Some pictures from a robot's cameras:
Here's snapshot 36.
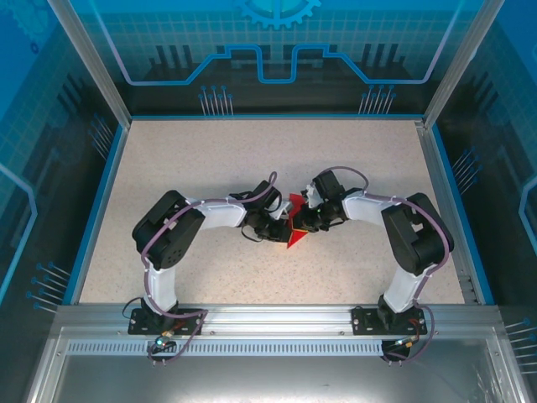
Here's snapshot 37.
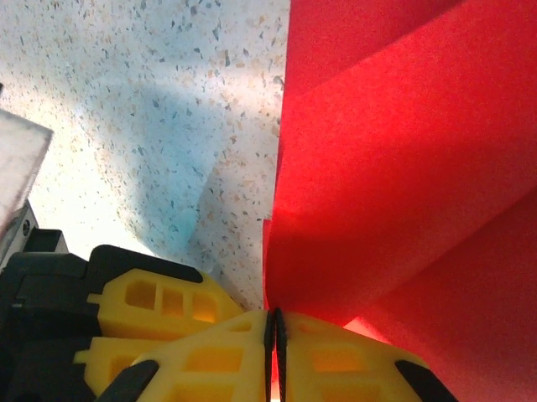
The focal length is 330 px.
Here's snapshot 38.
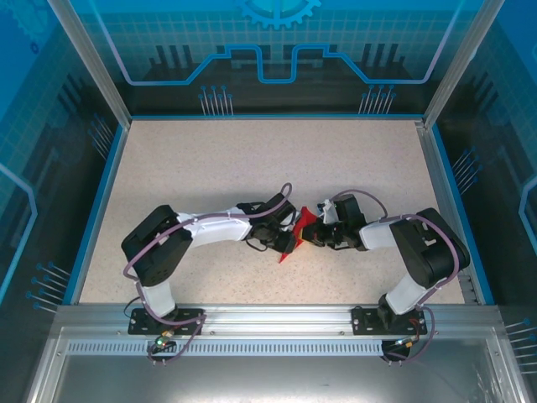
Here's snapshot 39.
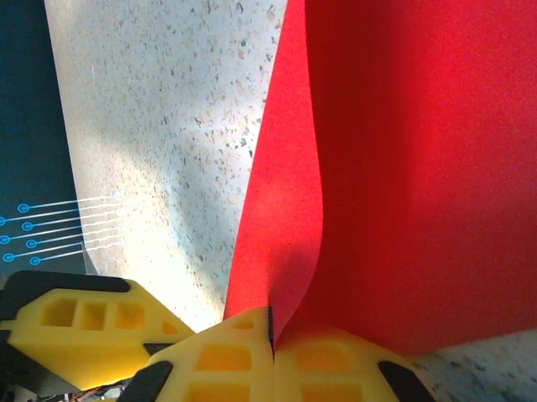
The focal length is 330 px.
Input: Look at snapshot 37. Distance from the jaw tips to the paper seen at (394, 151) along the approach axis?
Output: 0.2 in.
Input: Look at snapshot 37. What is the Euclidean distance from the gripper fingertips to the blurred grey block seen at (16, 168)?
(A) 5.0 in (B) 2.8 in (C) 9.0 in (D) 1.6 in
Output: B
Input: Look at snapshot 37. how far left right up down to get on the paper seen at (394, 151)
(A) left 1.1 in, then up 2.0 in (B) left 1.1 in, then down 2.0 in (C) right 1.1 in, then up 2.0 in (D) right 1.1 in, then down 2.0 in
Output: C
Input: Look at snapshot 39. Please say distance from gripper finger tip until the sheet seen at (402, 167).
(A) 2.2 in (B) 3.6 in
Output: A
